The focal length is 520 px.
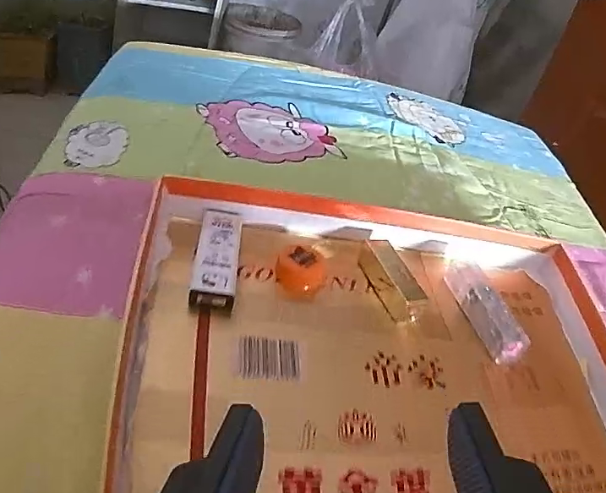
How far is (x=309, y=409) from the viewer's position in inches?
9.73

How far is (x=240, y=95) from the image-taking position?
1.635 ft

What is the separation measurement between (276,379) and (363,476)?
0.212ft

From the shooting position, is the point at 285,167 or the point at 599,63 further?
the point at 599,63

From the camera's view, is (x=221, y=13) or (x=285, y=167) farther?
(x=221, y=13)

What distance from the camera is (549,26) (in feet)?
4.410

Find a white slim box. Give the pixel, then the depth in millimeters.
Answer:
(217, 253), 300 millimeters

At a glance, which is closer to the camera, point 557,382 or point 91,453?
point 91,453

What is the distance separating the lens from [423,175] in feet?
1.511

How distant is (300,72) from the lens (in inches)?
22.73

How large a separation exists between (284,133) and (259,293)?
20.6 cm

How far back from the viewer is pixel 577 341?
32.8cm

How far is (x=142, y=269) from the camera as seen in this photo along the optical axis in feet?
0.874

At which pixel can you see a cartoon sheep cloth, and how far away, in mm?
(272, 132), 456 mm

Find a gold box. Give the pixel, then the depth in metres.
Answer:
[401, 283], 0.310 metres

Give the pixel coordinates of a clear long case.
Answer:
(488, 313)

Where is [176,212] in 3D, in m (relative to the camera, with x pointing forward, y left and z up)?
(0.329, 0.082, 0.022)

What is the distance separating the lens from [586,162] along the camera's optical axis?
2.815ft

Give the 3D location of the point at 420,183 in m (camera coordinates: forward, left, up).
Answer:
(0.447, -0.103, 0.056)

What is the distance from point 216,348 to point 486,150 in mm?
412

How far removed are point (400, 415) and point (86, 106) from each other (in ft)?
1.202

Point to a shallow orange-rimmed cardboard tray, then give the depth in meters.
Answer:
(565, 385), 0.301 meters
